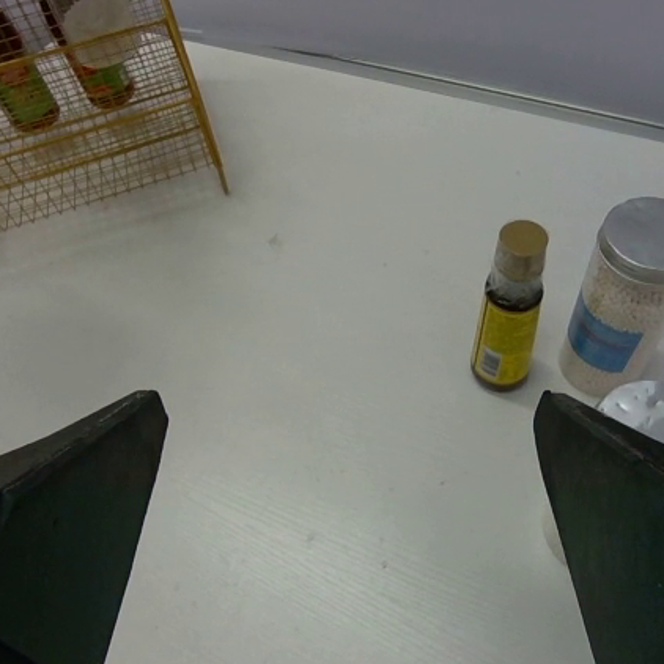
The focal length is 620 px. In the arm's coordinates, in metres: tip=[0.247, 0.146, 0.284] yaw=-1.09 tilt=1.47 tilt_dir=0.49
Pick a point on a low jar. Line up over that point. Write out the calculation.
Low jar: at (658, 417)
Going straight down, the gripper lands at: (399, 615)
Error right in the image ≈ 0.128 m
Error up in the image ≈ 0.056 m
Image right, in the arm's axes = (cos(yaw), sin(yaw)) = (cos(-1.09), sin(-1.09)) = (0.462, -0.887)
Image up, in the arm's axes = (-sin(yaw), cos(yaw)) = (0.887, 0.462)
Move = error right · image right + error up · image up = 0.128 · (0.462, -0.887) + 0.056 · (0.887, 0.462) = (0.109, -0.088) m
Goal = tip + move = (0.247, 0.146) + (0.109, -0.088) = (0.356, 0.058) m
Distance to move = √(0.109² + (-0.088)²) = 0.140 m
Already lined up (within 0.02 m)? 0.140 ≥ 0.02, so no
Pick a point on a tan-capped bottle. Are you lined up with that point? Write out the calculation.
Tan-capped bottle: at (509, 310)
Going straight down, the gripper lands at: (399, 615)
Error right in the image ≈ 0.080 m
Error up in the image ≈ 0.155 m
Image right, in the arm's axes = (cos(yaw), sin(yaw)) = (cos(-1.09), sin(-1.09)) = (0.462, -0.887)
Image up, in the arm's axes = (-sin(yaw), cos(yaw)) = (0.887, 0.462)
Move = error right · image right + error up · image up = 0.080 · (0.462, -0.887) + 0.155 · (0.887, 0.462) = (0.174, 0.001) m
Goal = tip + move = (0.247, 0.146) + (0.174, 0.001) = (0.421, 0.147) m
Distance to move = √(0.174² + 0.001²) = 0.174 m
Lined up (within 0.02 m)? 0.174 ≥ 0.02, so no
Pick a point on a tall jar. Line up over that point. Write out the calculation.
Tall jar: at (630, 295)
Going straight down, the gripper lands at: (399, 615)
Error right in the image ≈ 0.145 m
Error up in the image ≈ 0.146 m
Image right, in the arm's axes = (cos(yaw), sin(yaw)) = (cos(-1.09), sin(-1.09)) = (0.462, -0.887)
Image up, in the arm's axes = (-sin(yaw), cos(yaw)) = (0.887, 0.462)
Move = error right · image right + error up · image up = 0.145 · (0.462, -0.887) + 0.146 · (0.887, 0.462) = (0.196, -0.061) m
Goal = tip + move = (0.247, 0.146) + (0.196, -0.061) = (0.443, 0.085) m
Distance to move = √(0.196² + (-0.061)²) = 0.205 m
Already lined up (within 0.02 m)? 0.205 ≥ 0.02, so no
